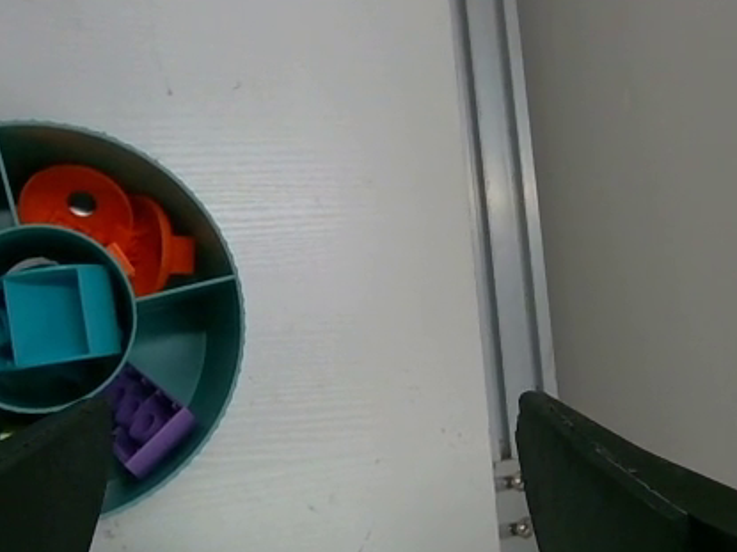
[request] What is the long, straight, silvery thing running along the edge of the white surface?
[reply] A metal rail
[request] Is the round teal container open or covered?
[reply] It is open, with no lid over it.
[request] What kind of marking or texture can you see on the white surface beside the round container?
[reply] Faint wood-grain lines
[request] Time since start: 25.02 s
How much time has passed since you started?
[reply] 25.02 s
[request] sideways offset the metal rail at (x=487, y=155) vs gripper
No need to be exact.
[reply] 0.10m right or so.
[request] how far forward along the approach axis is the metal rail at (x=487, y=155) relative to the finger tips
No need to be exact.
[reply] 0.28m along the approach axis.
